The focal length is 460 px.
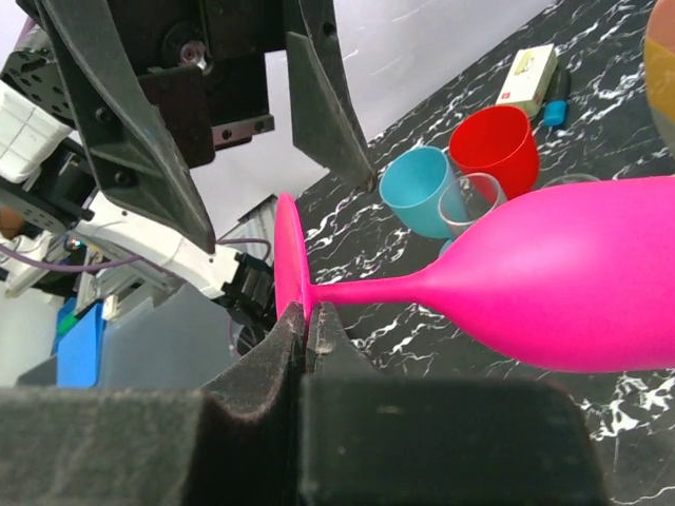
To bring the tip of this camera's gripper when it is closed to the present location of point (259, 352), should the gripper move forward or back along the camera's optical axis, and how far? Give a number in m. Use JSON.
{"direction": "back", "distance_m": 0.051}

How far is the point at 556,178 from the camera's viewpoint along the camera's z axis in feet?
1.955

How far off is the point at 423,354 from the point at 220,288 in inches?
10.73

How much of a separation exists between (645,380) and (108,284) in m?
1.087

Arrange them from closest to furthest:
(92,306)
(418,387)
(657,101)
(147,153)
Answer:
1. (418,387)
2. (147,153)
3. (657,101)
4. (92,306)

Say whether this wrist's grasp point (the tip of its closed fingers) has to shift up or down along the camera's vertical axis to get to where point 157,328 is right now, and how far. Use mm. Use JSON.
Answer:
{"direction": "down", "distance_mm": 135}

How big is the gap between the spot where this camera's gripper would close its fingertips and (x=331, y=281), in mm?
573

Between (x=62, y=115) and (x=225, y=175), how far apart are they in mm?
526

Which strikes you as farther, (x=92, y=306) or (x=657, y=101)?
(x=92, y=306)

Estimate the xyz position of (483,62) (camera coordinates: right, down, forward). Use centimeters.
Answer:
(25.6, -33.3, 80.1)

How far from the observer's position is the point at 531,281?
0.525ft

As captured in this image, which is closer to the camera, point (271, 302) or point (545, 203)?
point (545, 203)

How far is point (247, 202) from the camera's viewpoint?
934 mm

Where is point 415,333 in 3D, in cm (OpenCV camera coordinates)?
(9.9, 10.4, 58.8)

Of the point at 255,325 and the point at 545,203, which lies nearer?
the point at 545,203

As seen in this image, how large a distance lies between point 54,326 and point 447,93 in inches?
105.81

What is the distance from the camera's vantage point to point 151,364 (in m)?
0.869

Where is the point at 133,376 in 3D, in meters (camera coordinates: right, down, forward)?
(-0.397, 0.241, 0.878)

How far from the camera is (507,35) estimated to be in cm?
80.7

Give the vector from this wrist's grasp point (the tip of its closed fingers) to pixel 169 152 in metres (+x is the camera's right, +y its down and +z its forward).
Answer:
(-0.055, -0.058, 0.025)

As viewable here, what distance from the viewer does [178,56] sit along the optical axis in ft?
0.709

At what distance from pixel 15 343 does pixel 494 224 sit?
287.4 centimetres

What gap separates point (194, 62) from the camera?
220 millimetres

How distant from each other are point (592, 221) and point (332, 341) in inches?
4.44

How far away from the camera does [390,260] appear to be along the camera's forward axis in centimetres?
67.8

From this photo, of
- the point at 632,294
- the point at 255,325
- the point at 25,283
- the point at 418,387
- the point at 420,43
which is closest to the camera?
the point at 418,387

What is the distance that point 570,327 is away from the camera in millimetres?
160
